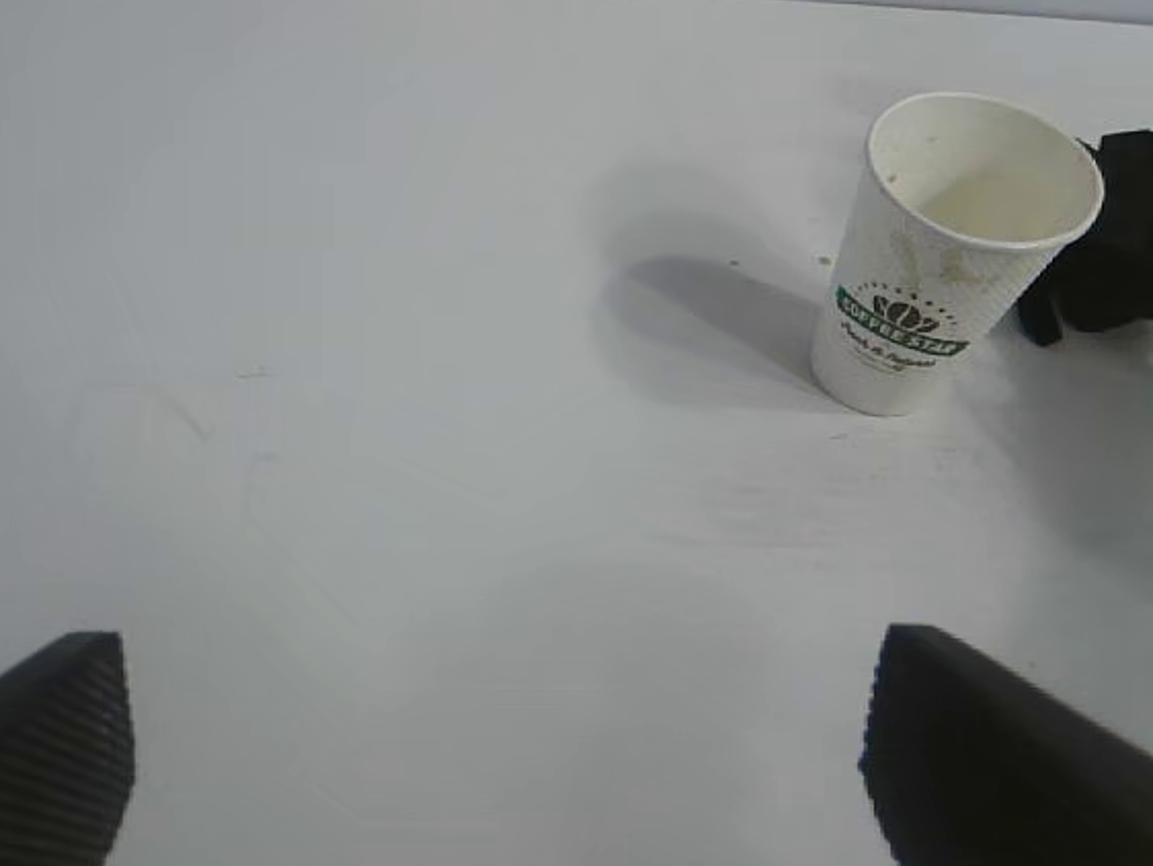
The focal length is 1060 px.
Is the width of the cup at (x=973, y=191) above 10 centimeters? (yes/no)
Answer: no
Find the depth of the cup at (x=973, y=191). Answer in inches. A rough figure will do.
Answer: 18
